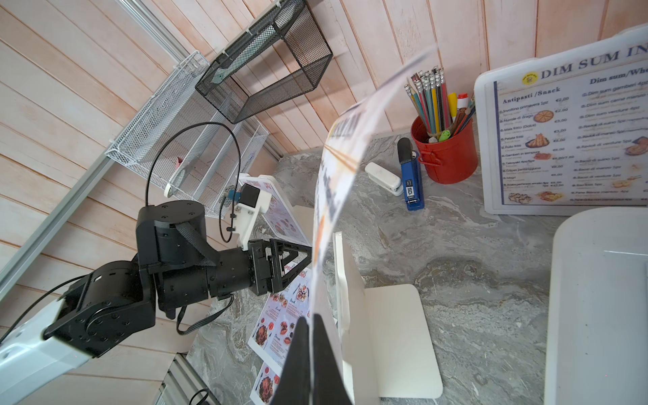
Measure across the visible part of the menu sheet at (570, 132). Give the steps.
Real size: about 19.2 cm
Edges: (570, 56), (571, 205)
Size in the image = sqrt((571 - 570)^2 + (205 - 56)^2) = 149 px
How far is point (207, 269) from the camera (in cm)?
29.2
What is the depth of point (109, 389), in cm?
58.3
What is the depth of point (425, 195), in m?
0.48
